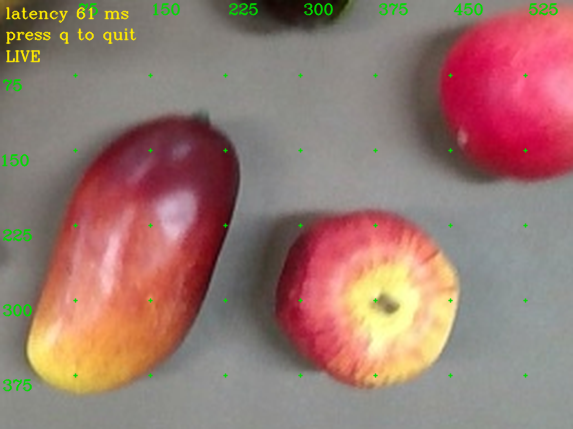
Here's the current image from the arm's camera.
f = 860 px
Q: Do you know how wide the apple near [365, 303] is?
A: 6.7 centimetres
